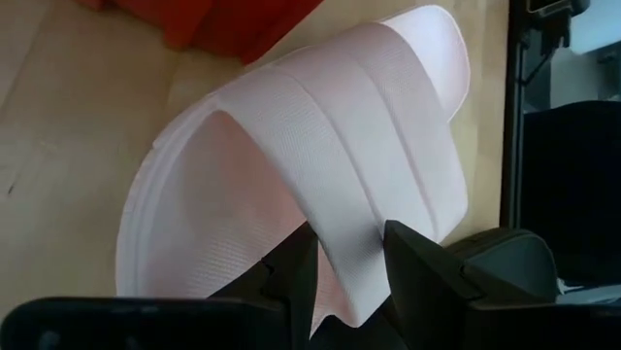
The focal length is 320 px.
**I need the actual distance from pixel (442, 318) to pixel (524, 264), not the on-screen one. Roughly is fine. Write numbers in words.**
twenty-two centimetres

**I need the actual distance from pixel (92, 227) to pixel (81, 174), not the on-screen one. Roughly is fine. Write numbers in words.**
two centimetres

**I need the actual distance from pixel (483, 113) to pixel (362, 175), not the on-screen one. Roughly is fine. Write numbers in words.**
twenty-four centimetres

